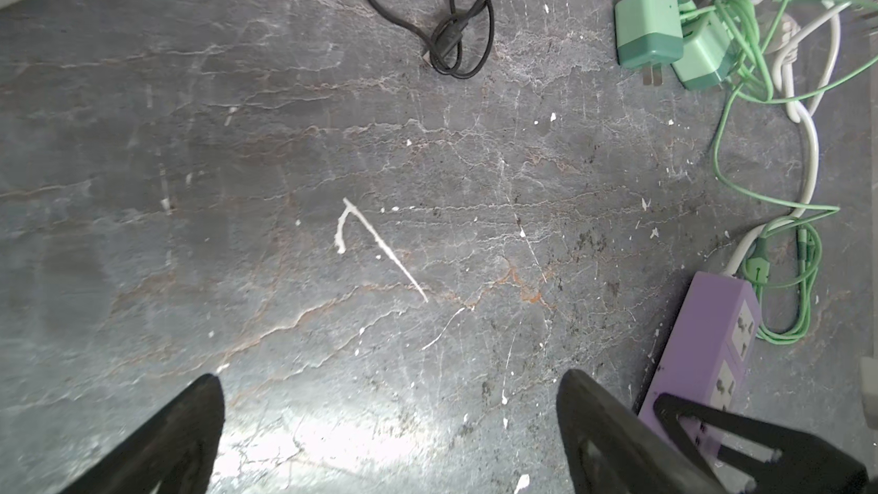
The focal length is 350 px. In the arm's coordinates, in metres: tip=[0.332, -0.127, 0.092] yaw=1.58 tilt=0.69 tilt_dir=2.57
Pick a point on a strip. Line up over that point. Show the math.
Strip: at (705, 333)
Going straight down, the gripper lands at: (321, 327)
Gap right in the picture ≈ 0.278 m
Gap up in the picture ≈ -0.029 m
Picture right, in the arm's axes = (cos(yaw), sin(yaw)) = (cos(1.58), sin(1.58)) = (-0.009, 1.000)
Picture up, in the arm's axes = (-sin(yaw), cos(yaw)) = (-1.000, -0.009)
Move = gap right × picture right + gap up × picture up = 0.278 × (-0.009, 1.000) + (-0.029) × (-1.000, -0.009) = (0.026, 0.278) m
Target = tip + move = (0.332, -0.127) + (0.026, 0.278) = (0.358, 0.151) m
Distance to move = √(0.026² + 0.278²) = 0.279 m
Already lined up (within 0.02 m)? 0.279 ≥ 0.02, so no
